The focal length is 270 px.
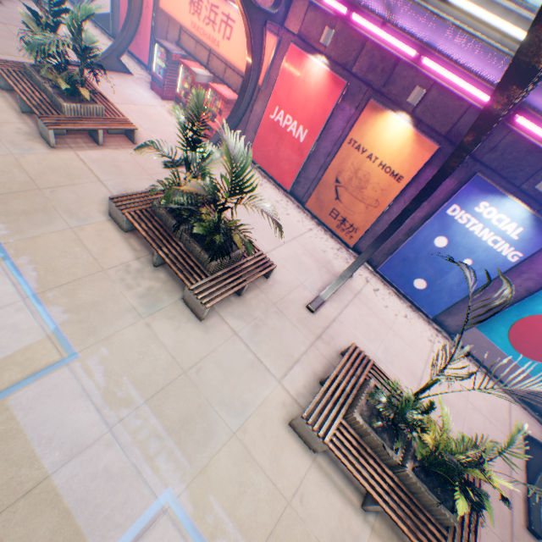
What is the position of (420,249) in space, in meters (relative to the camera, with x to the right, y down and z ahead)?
(5.14, -0.74, 9.31)

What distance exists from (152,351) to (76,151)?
23.0 ft

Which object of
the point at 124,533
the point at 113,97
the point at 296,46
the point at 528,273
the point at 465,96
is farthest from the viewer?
the point at 113,97

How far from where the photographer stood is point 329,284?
8.71m

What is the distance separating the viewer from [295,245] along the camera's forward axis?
9.88 metres

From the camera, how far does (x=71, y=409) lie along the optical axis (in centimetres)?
443

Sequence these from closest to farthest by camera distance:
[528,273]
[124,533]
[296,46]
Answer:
[124,533]
[528,273]
[296,46]

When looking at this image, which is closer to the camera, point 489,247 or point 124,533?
point 124,533

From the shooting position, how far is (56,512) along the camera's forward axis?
3.69 m

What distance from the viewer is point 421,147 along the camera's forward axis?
27.0ft

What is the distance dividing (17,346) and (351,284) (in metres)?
8.89

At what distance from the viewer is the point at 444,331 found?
394 inches

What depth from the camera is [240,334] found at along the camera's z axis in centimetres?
659

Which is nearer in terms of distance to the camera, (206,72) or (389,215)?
(389,215)

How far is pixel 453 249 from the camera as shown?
28.6ft

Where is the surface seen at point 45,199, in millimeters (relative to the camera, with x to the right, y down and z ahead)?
(-5651, -1792, 6785)

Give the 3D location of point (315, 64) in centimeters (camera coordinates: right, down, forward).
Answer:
(150, -698, 917)

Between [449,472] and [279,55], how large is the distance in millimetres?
12856

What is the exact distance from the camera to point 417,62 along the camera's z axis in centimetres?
693

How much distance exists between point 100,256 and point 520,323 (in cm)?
1204

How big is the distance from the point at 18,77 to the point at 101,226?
6.26 m

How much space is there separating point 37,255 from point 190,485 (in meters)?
5.50

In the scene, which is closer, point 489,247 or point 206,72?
point 489,247
